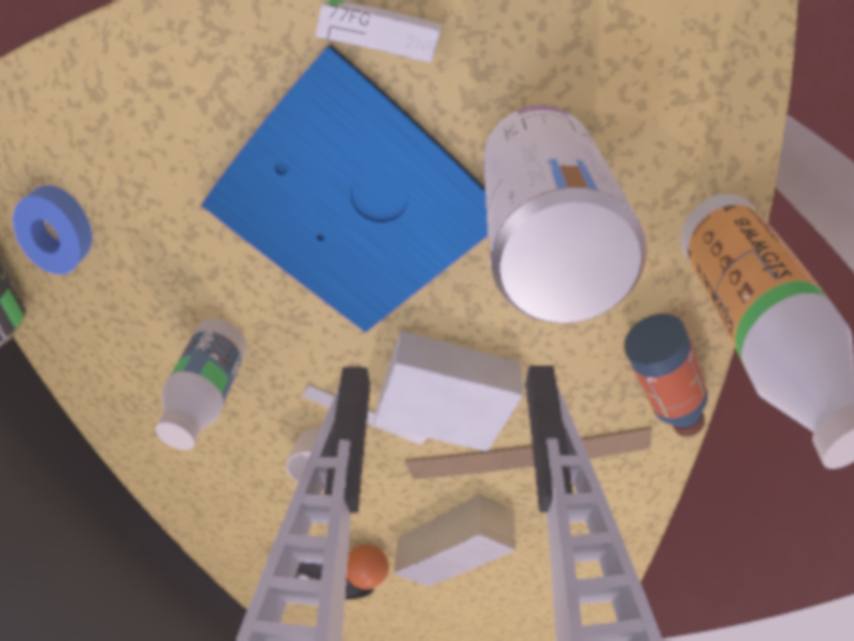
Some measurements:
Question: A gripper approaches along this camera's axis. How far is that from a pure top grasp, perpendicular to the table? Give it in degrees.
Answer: 39

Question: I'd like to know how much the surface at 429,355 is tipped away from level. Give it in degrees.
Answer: 90

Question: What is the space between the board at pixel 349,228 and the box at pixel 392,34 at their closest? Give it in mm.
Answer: 8

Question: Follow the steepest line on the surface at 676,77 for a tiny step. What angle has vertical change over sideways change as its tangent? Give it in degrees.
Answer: 0

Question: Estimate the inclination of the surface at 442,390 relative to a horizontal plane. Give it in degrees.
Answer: 0

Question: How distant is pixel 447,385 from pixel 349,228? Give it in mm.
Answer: 131

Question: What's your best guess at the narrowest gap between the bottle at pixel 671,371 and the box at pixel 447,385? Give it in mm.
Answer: 80

